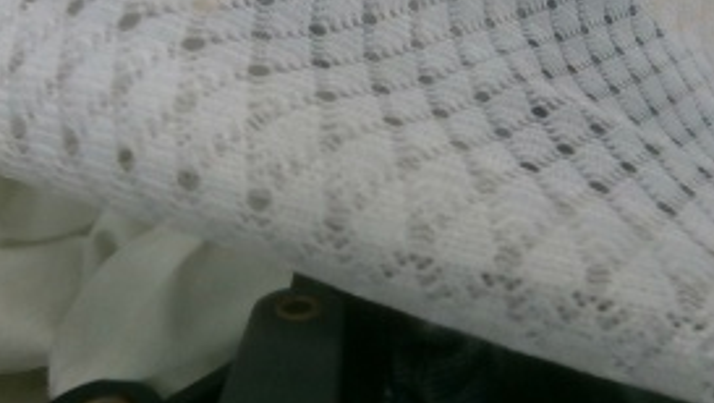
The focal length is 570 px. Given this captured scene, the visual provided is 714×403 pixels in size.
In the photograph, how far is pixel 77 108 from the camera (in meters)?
0.06

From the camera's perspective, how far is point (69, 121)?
58mm

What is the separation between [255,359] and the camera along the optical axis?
6.2 centimetres

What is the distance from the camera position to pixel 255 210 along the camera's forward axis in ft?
0.19

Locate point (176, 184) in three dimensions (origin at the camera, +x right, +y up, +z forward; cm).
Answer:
(-1.8, 0.2, 5.8)

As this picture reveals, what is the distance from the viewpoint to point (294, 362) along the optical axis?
2.45 inches

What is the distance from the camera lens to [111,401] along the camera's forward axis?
61 mm

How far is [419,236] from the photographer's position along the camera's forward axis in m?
0.06

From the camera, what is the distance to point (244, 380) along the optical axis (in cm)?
5.9

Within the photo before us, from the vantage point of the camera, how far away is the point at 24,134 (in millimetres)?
58
